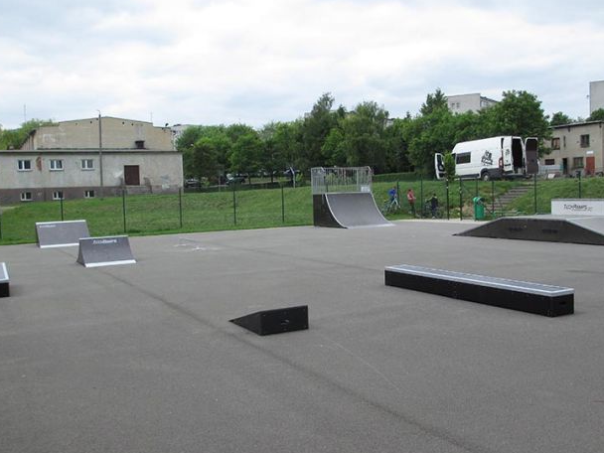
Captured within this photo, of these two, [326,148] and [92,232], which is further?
[326,148]

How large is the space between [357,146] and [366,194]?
136 ft

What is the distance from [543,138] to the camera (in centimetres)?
5580

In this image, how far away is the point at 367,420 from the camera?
4086 millimetres

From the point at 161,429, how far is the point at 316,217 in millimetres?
23923

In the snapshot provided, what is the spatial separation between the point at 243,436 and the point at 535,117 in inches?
2170

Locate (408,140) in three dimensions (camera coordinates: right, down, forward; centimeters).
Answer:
(1291, -1039, 7355)

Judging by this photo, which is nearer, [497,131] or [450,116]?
[497,131]

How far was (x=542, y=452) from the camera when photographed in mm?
3445

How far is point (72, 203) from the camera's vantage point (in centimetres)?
4344

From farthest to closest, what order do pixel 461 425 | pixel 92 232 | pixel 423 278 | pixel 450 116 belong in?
pixel 450 116 → pixel 92 232 → pixel 423 278 → pixel 461 425

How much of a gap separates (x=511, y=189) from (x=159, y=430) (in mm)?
32505

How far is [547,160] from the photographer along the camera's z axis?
66.4m

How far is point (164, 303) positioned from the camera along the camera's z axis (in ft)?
29.4

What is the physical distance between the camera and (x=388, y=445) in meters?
3.65

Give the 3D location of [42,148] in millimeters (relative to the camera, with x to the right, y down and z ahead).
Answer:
(-26538, -8001, 64542)

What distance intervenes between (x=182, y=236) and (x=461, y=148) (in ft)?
78.2

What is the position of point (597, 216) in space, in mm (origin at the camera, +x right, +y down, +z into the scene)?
(8880, -316, 17991)

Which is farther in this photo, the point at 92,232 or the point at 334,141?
the point at 334,141

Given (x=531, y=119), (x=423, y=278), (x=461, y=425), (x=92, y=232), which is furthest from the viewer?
(x=531, y=119)

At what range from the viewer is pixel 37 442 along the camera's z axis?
13.1ft

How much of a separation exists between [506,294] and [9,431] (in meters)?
5.69

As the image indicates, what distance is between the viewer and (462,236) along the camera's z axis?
64.9ft
